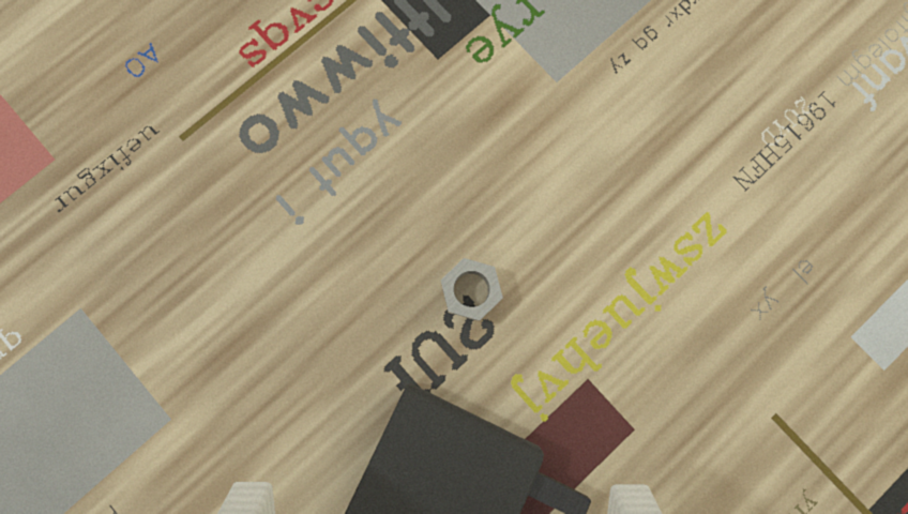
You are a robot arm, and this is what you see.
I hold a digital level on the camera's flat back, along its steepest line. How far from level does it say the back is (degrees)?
8°
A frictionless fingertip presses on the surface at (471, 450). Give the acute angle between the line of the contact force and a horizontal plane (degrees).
90°
